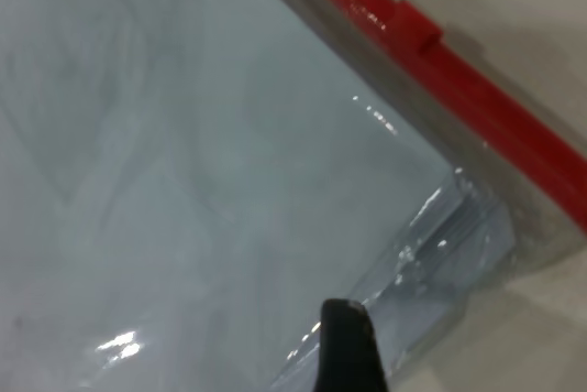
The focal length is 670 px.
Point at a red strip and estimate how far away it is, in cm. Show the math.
Position in the image: (407, 35)
Edge pixels: (403, 67), (438, 28)
Span in the image = sqrt((438 - 403)^2 + (67 - 28)^2) = 52 px
True span ≈ 1.2 cm
Depth = focal length * true span / span in the image = 670 * 1.2 / 52 = 15.5 cm
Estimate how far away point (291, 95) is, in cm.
17.7
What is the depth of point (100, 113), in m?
0.216
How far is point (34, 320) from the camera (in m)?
0.232
